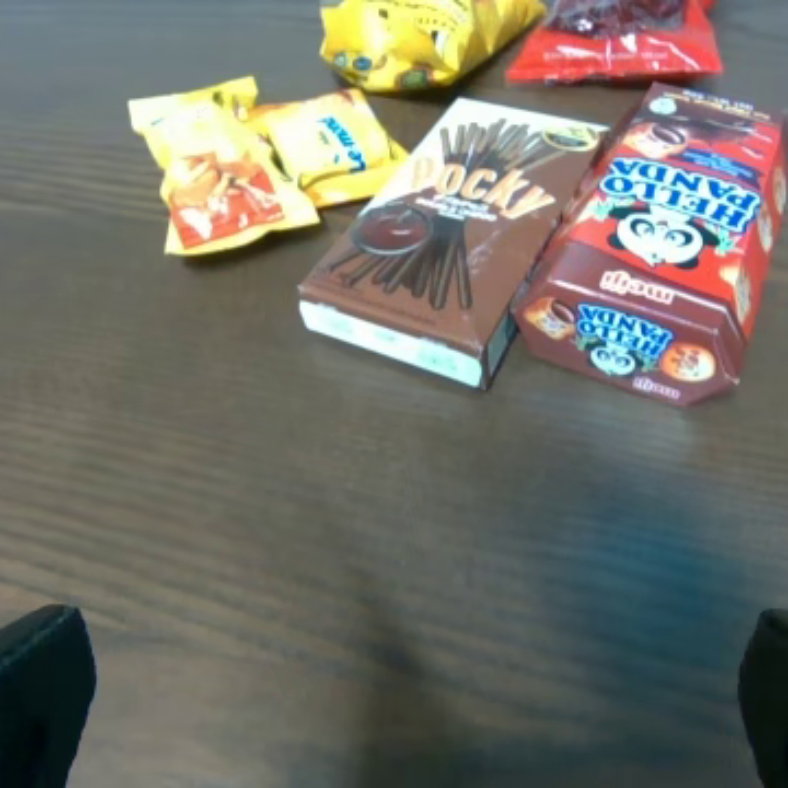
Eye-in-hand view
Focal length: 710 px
The yellow cracker packet near (401, 44): which way does the Hello Panda box near (635, 305) have to move to get there, right or left? -> left
Which sideways direction, as seen in the image, moves the gripper away from the yellow-orange packet near (340, 152)? -> right
in this photo, which way does the brown Pocky box near (408, 292) have to slide to end up at the Hello Panda box near (635, 305): right or left? -> right
Down or up in the picture: which way must the brown Pocky box near (408, 292) go to end up at the yellow cracker packet near (401, 44)? -> up
